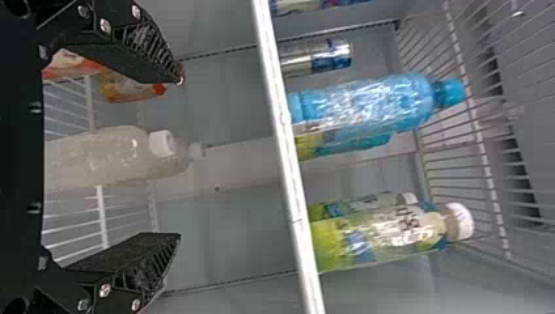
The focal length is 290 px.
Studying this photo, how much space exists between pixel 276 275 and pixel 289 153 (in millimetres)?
369

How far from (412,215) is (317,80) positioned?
390 mm

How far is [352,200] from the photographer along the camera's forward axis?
426 millimetres

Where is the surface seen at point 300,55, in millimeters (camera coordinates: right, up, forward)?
(30, 162, 457)

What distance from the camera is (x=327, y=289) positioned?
43.5 centimetres

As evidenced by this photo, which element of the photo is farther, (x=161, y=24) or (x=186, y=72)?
(x=186, y=72)

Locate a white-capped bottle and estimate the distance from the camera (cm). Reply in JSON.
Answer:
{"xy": [107, 157], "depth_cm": 29.8}

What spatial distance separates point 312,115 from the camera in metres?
0.297

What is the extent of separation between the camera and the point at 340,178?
600 mm

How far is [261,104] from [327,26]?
0.680 ft

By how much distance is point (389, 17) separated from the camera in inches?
22.54

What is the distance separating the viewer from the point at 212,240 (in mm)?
588

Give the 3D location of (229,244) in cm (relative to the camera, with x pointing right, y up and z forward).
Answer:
(-10.8, -18.2, 58.6)

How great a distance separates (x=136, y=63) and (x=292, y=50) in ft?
1.144

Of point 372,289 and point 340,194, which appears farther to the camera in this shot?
point 340,194

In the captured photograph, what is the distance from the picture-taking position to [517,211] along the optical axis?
0.574m

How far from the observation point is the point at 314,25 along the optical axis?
0.565m
